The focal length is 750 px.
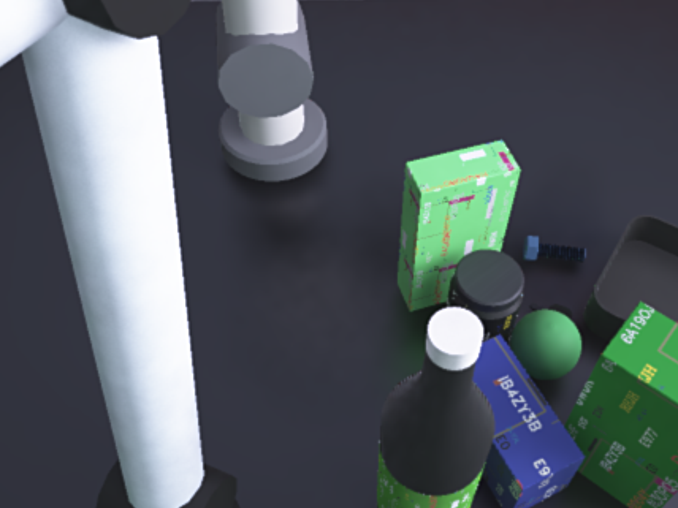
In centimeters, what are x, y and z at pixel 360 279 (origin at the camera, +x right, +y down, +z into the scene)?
(2.3, 2.7, 79.2)

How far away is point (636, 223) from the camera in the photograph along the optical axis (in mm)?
787

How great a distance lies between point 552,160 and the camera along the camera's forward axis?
0.891 metres

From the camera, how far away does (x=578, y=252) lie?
0.784m

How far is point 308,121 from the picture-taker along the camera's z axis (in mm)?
889

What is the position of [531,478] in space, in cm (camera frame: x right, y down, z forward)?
(15.3, 17.9, 58.3)

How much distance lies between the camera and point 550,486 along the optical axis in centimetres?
61.6

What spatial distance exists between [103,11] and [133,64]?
4.2cm

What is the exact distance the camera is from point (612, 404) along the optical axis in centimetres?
55.6

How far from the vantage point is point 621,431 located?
56.9cm

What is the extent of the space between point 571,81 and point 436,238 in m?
0.431

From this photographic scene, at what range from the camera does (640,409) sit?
53.4cm

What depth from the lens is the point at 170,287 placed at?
388 mm

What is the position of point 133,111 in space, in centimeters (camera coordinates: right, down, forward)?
(-8.2, -5.7, 31.1)
